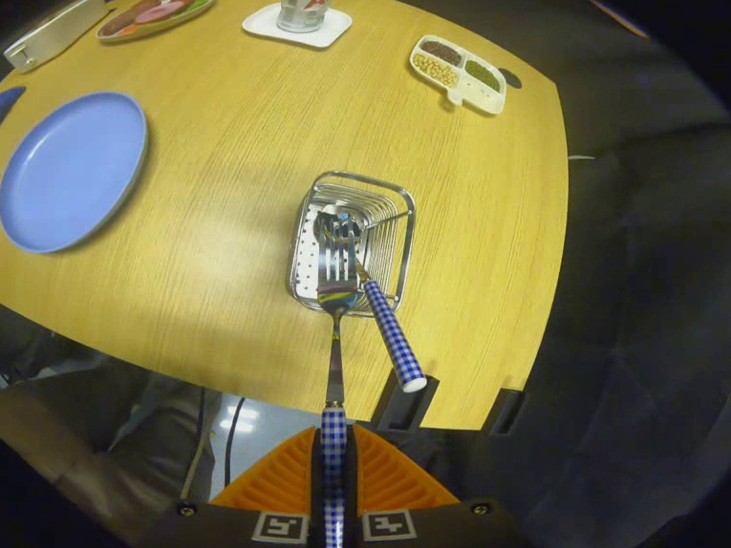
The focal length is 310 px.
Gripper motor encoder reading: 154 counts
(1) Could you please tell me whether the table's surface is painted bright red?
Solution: No, it isn't.
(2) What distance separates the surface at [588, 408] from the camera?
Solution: about 18.0 inches
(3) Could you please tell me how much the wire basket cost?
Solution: Sorry, the photo can't show that.
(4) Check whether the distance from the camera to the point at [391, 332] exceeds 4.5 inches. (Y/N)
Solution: Y
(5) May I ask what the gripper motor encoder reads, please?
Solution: 154 counts
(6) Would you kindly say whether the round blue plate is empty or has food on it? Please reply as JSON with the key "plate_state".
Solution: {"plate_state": "empty"}
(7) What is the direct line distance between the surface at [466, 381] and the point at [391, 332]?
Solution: about 9.1 inches
